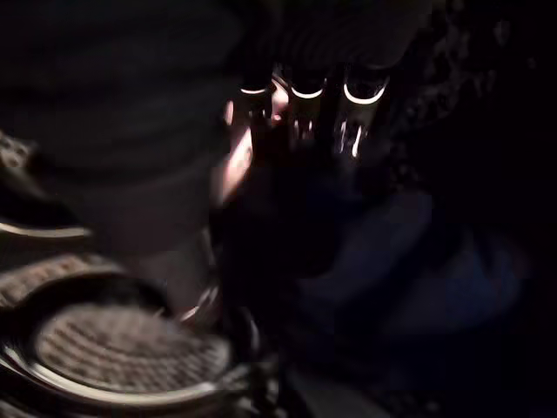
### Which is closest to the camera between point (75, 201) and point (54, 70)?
point (54, 70)

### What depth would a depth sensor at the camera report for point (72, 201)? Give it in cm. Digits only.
6.1

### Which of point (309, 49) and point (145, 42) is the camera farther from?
point (309, 49)

